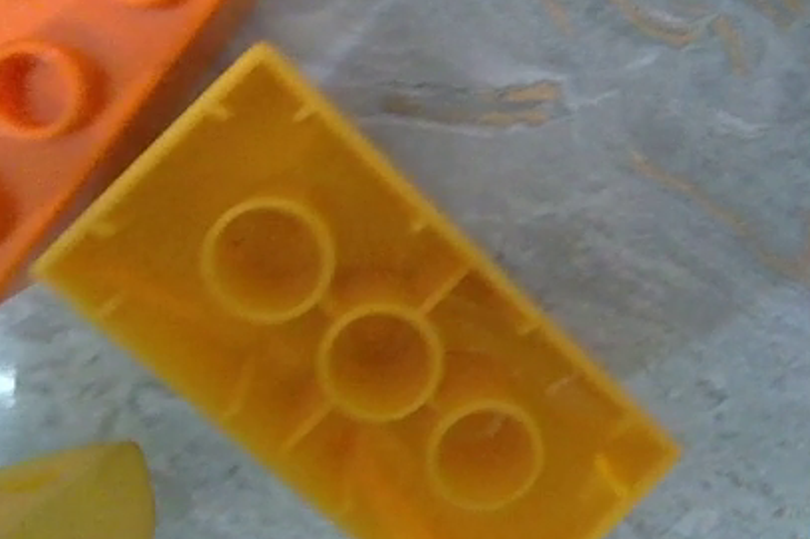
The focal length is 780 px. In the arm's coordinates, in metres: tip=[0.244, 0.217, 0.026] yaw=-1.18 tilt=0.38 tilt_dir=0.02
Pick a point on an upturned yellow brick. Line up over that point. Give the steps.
Upturned yellow brick: at (359, 357)
Going straight down, the gripper lands at: (485, 473)
Error right in the picture ≈ -0.015 m
Error up in the picture ≈ 0.017 m
Picture right, in the arm's axes = (cos(yaw), sin(yaw)) = (cos(-1.18), sin(-1.18)) = (0.381, -0.925)
Picture up, in the arm's axes = (-sin(yaw), cos(yaw)) = (0.925, 0.381)
Move = error right × picture right + error up × picture up = -0.015 × (0.381, -0.925) + 0.017 × (0.925, 0.381) = (0.010, 0.020) m
Goal = tip + move = (0.244, 0.217) + (0.010, 0.020) = (0.254, 0.237) m
Length of the move = √(0.010² + 0.020²) = 0.022 m
Already lined up (within 0.02 m)? 0.022 ≥ 0.02, so no
